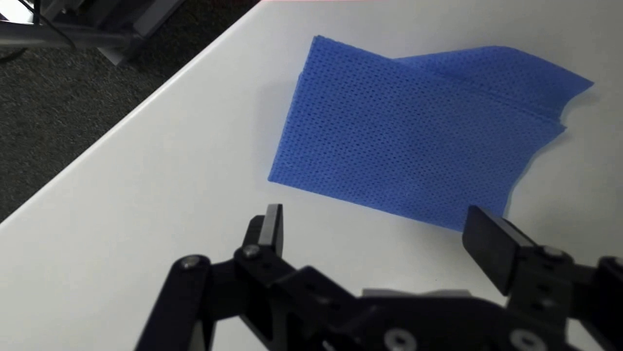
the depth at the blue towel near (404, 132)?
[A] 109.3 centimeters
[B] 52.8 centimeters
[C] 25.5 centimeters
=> C
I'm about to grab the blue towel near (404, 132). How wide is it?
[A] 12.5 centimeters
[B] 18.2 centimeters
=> A
